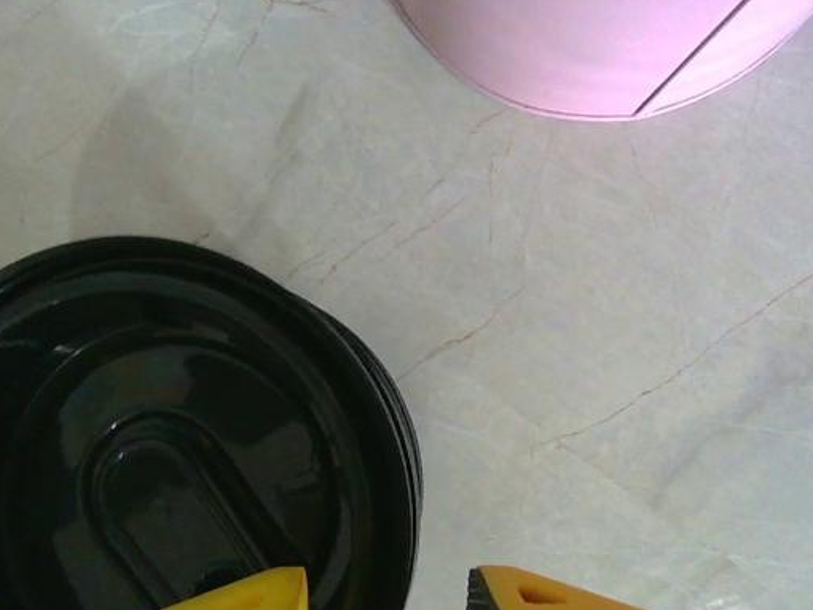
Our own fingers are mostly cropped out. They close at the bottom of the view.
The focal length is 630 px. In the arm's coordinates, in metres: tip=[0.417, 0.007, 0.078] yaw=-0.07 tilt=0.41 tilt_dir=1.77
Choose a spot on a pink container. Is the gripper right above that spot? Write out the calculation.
Pink container: pixel (563, 48)
Spot straight below the gripper: (393, 588)
Offset right in the picture ≈ 0.030 m
Offset up in the picture ≈ 0.090 m
Picture right, in the arm's axes = (cos(yaw), sin(yaw)) = (cos(-0.07), sin(-0.07)) = (0.998, -0.070)
Picture up, in the arm's axes = (-sin(yaw), cos(yaw)) = (0.070, 0.998)
Move = offset right * picture right + offset up * picture up = 0.030 * (0.998, -0.070) + 0.090 * (0.070, 0.998) = (0.036, 0.088) m
Target = tip + move = (0.417, 0.007) + (0.036, 0.088) = (0.453, 0.095) m
Distance to move = sqrt(0.036^2 + 0.088^2) = 0.095 m
Lined up (within 0.02 m)? 0.095 >= 0.02, so no
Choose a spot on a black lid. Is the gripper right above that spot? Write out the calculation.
Black lid: pixel (129, 427)
Spot straight below the gripper: (393, 588)
Offset right in the picture ≈ -0.046 m
Offset up in the picture ≈ 0.024 m
Picture right, in the arm's axes = (cos(yaw), sin(yaw)) = (cos(-0.07), sin(-0.07)) = (0.998, -0.070)
Picture up, in the arm's axes = (-sin(yaw), cos(yaw)) = (0.070, 0.998)
Move = offset right * picture right + offset up * picture up = -0.046 * (0.998, -0.070) + 0.024 * (0.070, 0.998) = (-0.044, 0.027) m
Target = tip + move = (0.417, 0.007) + (-0.044, 0.027) = (0.373, 0.034) m
Distance to move = sqrt((-0.044)^2 + 0.027^2) = 0.052 m
Lined up (within 0.02 m)? 0.052 >= 0.02, so no
